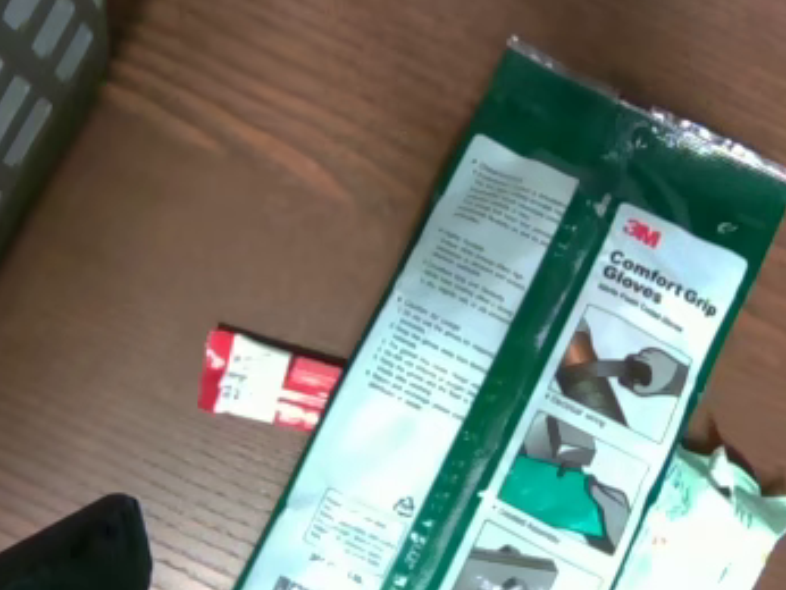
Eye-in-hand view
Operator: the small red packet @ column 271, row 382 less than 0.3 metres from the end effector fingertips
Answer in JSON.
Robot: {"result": true}
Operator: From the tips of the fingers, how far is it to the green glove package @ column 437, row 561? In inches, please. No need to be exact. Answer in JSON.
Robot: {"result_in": 8}
